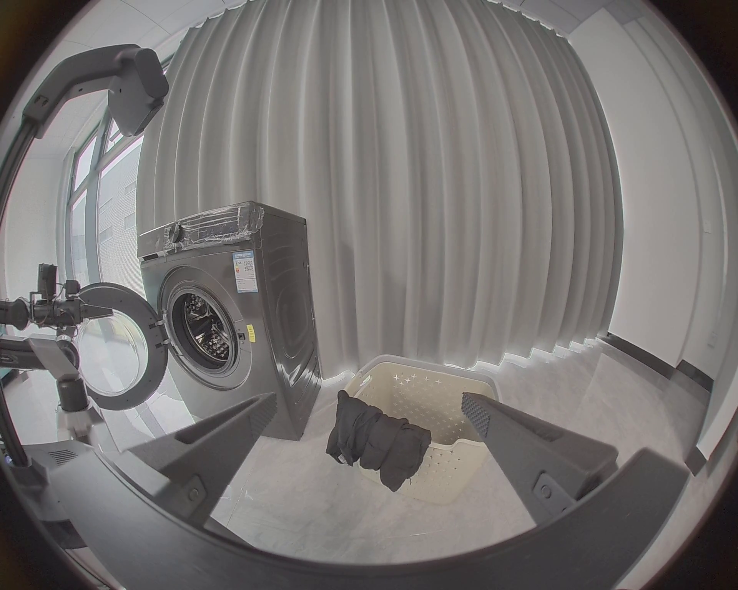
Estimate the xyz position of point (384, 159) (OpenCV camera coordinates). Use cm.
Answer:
(7.4, -62.4, 81.1)

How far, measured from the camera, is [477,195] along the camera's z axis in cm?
81.7

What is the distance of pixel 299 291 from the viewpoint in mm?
755

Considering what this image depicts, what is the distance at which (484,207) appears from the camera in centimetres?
81.2

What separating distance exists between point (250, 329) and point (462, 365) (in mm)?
1062

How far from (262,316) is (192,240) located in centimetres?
31.4

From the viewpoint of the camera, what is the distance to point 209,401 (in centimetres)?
61.3

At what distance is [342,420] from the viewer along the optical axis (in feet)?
1.263

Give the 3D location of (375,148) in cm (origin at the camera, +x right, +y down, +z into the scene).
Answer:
(3.2, -68.2, 80.3)

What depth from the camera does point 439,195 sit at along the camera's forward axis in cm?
82.0

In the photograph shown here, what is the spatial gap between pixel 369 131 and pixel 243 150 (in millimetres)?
655

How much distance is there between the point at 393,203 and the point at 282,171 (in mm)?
557

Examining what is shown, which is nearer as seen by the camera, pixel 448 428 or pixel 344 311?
pixel 448 428

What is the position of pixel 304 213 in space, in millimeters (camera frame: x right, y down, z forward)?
(-287, -363, 831)

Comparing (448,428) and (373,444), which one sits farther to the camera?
(448,428)

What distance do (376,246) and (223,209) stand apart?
0.657 metres

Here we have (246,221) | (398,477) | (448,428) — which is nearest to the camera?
(398,477)

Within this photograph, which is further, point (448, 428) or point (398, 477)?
point (448, 428)

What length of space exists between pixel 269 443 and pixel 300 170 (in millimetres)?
1170

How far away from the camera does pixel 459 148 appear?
0.755 meters

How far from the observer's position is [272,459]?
55.0cm

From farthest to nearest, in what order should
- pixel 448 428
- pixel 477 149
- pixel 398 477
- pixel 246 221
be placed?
pixel 477 149, pixel 448 428, pixel 246 221, pixel 398 477

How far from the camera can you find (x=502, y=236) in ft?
2.861
